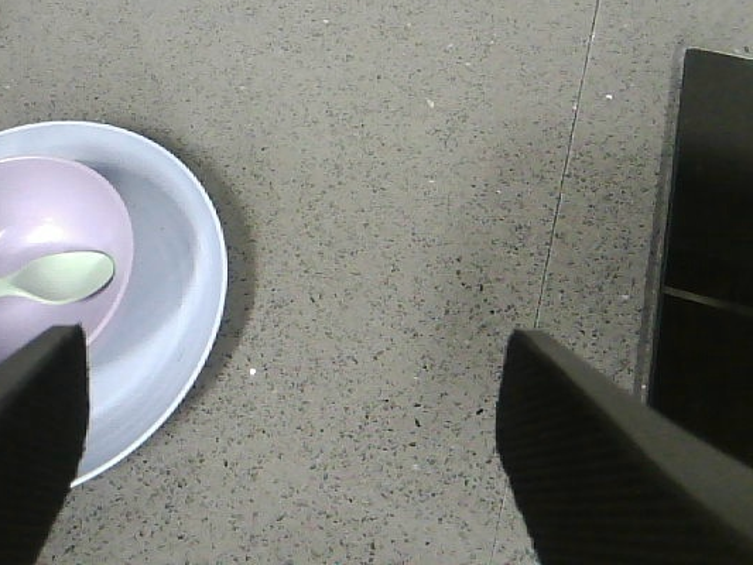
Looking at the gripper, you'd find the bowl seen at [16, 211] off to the left in this shot.
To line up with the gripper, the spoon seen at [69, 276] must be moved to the right in this image.
